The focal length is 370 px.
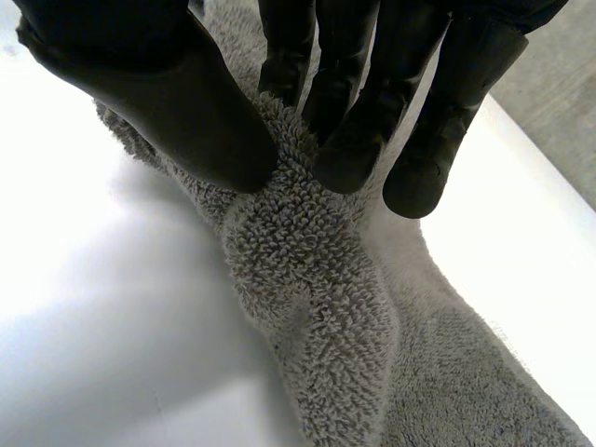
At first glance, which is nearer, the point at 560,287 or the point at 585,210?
the point at 560,287

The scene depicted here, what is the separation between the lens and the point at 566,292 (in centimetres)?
34.9

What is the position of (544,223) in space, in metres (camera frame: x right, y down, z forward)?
(0.295, 0.004, 0.430)

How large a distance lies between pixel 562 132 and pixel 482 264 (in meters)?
0.459

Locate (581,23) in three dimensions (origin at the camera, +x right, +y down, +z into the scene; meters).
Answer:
(0.457, -0.313, 0.580)

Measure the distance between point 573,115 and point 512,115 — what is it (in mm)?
92

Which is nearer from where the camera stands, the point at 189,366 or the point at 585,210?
the point at 189,366

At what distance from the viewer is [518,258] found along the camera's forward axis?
34.3 centimetres

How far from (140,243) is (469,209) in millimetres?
305

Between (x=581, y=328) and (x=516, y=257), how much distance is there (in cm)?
7.8

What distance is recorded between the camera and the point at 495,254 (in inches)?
12.95

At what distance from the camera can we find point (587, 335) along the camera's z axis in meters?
0.315

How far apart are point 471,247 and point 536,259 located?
99 mm

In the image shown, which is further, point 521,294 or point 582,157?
point 582,157

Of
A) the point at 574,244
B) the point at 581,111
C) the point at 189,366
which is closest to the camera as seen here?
the point at 189,366

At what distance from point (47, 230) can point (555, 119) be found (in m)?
0.739

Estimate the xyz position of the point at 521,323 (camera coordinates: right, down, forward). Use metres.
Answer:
(0.178, 0.081, 0.285)

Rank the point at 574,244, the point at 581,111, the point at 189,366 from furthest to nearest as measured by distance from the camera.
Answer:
the point at 581,111, the point at 574,244, the point at 189,366

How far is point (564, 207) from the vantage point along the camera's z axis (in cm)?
51.4

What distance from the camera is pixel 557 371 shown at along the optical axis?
0.268m

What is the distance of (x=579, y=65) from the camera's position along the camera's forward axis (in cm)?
58.6

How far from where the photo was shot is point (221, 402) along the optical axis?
0.145 m

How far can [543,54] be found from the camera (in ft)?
2.041
